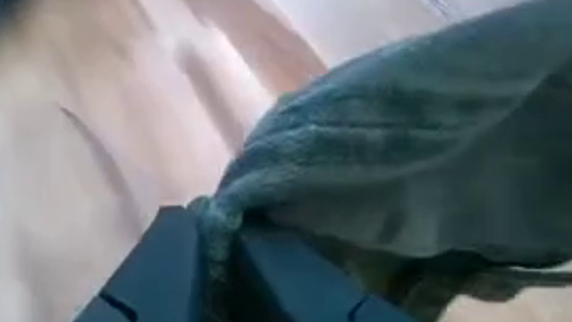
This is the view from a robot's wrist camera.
Depth to the grey-green hat @ (524,149), please. Tell me briefly. Close to 14.3 centimetres.
Of the spot at pixel (240,229) and the spot at pixel (225,45), which one is farther from the camera? Answer in a sentence. The farther one is the spot at pixel (225,45).
Tell me the distance between the camera and the spot at pixel (323,106). Tell me briefly. 11.6 centimetres or so.
Between the spot at pixel (467,259) and the spot at pixel (251,28), how far is it? Answer in a sentence. They're about 40.1 centimetres apart.
What is the range offset of the spot at pixel (251,28) behind the spot at pixel (467,259)? Tell me briefly. 37.7 centimetres, approximately.
